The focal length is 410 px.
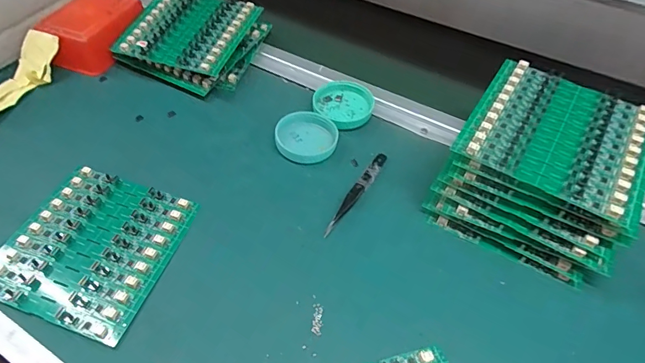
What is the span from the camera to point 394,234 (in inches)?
14.64

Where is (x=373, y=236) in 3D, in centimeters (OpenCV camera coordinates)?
(4.4, 5.0, 36.8)

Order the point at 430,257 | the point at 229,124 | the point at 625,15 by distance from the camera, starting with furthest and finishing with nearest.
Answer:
the point at 625,15 > the point at 229,124 > the point at 430,257

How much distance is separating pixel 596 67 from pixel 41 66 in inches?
26.26

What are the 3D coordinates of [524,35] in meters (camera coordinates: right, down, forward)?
(0.259, -0.188, 0.564)

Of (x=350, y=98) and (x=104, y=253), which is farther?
(x=350, y=98)

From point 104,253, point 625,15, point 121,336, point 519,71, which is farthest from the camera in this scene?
point 625,15

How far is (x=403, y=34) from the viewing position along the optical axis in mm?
672

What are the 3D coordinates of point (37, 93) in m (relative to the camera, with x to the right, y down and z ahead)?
(-0.335, -0.104, 0.453)

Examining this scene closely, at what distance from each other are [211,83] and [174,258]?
0.749 feet

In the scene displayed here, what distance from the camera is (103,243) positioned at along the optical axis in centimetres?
33.0

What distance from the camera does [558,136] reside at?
356 mm

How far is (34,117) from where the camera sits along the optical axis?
1.420 feet

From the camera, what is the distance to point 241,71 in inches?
19.72

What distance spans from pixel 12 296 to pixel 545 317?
16.41 inches

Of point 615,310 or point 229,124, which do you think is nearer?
point 615,310

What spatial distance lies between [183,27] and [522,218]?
431 millimetres

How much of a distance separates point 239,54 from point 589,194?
0.389m

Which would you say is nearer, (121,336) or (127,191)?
(121,336)

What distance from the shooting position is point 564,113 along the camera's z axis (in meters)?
0.375

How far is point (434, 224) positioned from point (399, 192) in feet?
0.145

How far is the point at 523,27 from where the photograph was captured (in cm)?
56.4

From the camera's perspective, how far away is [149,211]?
354mm
